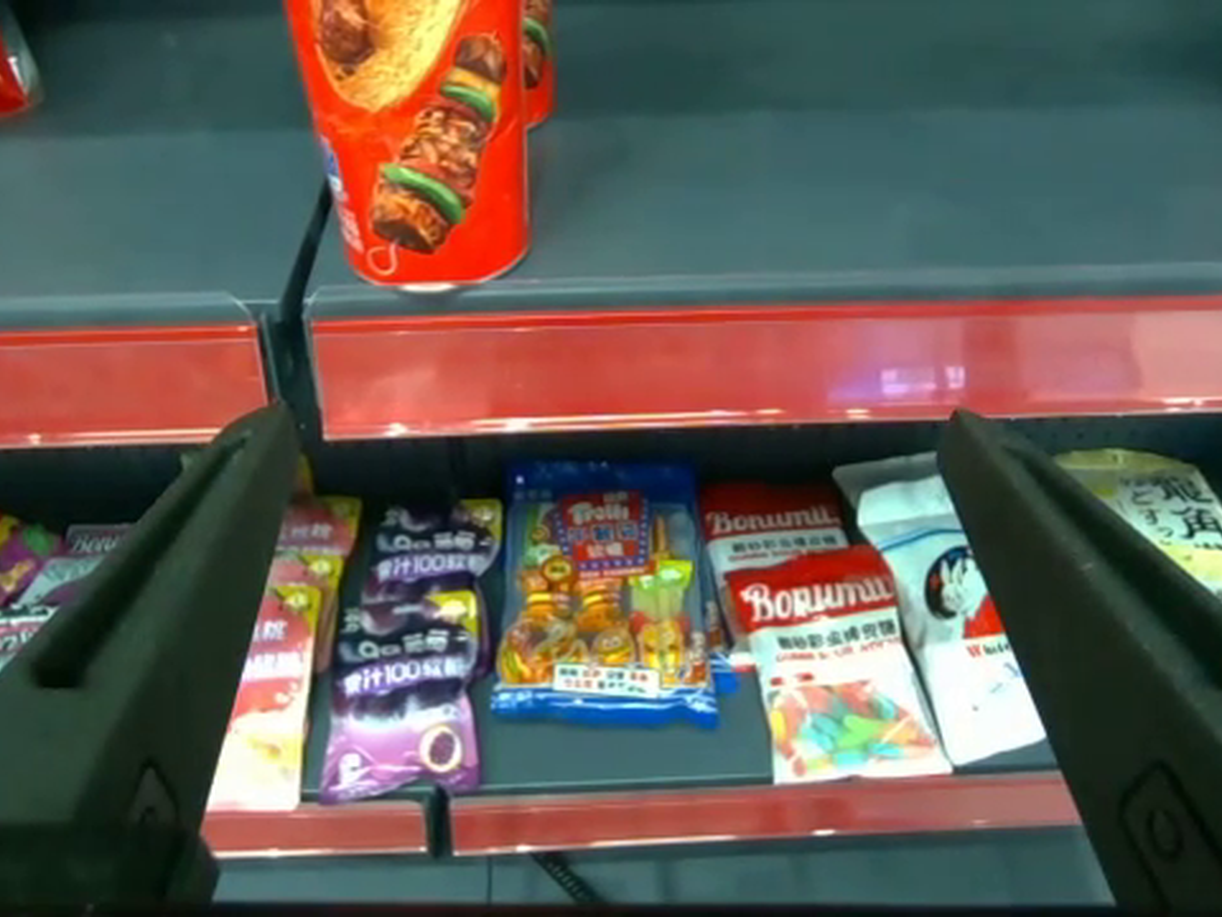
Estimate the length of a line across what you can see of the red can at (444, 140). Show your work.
Physical size ≈ 6.0 cm
Edges: (324, 145), (522, 138)
Size in the image = √((522 − 324)² + (145 − 138)²) = 198 px
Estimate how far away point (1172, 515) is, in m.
0.699
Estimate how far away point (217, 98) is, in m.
0.387
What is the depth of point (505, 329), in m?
0.266
